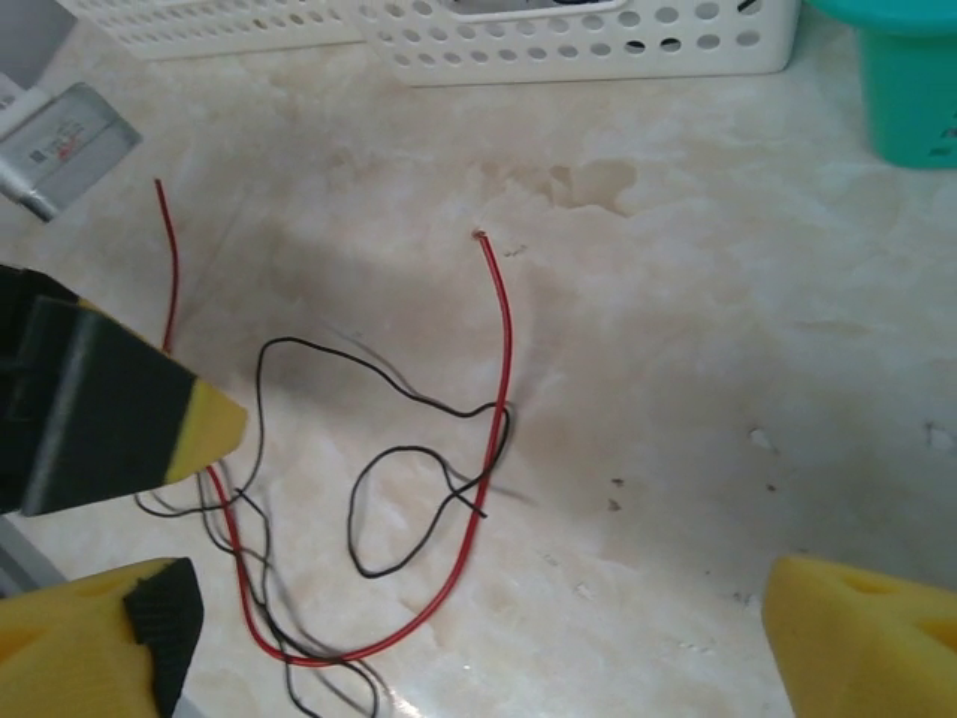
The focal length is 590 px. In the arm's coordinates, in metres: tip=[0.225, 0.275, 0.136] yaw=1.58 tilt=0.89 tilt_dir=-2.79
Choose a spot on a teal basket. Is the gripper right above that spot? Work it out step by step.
Teal basket: at (921, 86)
Going straight down, the gripper lands at: (621, 591)
Gap right in the picture ≈ 0.103 m
Gap up in the picture ≈ 0.126 m
Picture right, in the arm's axes = (cos(yaw), sin(yaw)) = (cos(1.58), sin(1.58)) = (-0.009, 1.000)
Picture up, in the arm's axes = (-sin(yaw), cos(yaw)) = (-1.000, -0.009)
Move = gap right × picture right + gap up × picture up = 0.103 × (-0.009, 1.000) + 0.126 × (-1.000, -0.009) = (-0.127, 0.102) m
New position = tip + move = (0.225, 0.275) + (-0.127, 0.102) = (0.098, 0.377) m
Distance to move = √((-0.127)² + 0.102²) = 0.163 m
Lined up (within 0.02 m)? 0.163 ≥ 0.02, so no
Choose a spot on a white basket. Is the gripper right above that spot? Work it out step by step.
White basket: at (543, 41)
Going straight down, the gripper lands at: (621, 591)
Gap right in the picture ≈ -0.006 m
Gap up in the picture ≈ 0.222 m
Picture right, in the arm's axes = (cos(yaw), sin(yaw)) = (cos(1.58), sin(1.58)) = (-0.009, 1.000)
Picture up, in the arm's axes = (-sin(yaw), cos(yaw)) = (-1.000, -0.009)
Move = gap right × picture right + gap up × picture up = -0.006 × (-0.009, 1.000) + 0.222 × (-1.000, -0.009) = (-0.222, -0.008) m
New position = tip + move = (0.225, 0.275) + (-0.222, -0.008) = (0.003, 0.267) m
Distance to move = √((-0.222)² + (-0.008)²) = 0.222 m
Lined up (within 0.02 m)? 0.222 ≥ 0.02, so no
